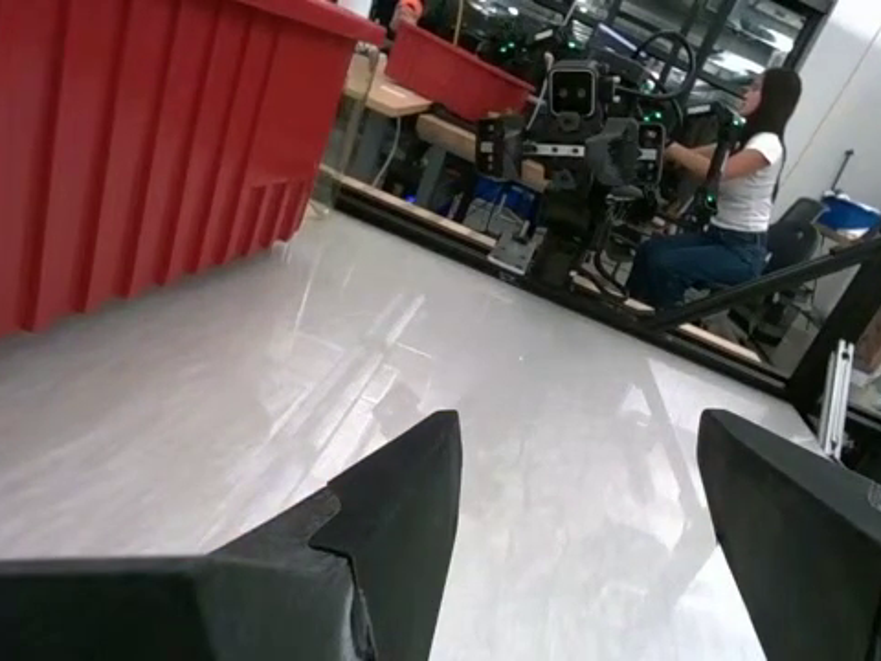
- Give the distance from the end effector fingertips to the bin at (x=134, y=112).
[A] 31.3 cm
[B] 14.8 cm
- [A] 31.3 cm
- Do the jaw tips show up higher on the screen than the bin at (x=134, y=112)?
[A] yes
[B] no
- [B] no
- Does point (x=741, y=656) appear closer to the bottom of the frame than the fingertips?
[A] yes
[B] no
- [A] yes
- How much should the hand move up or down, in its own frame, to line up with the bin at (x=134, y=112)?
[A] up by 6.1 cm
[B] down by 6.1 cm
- [A] up by 6.1 cm
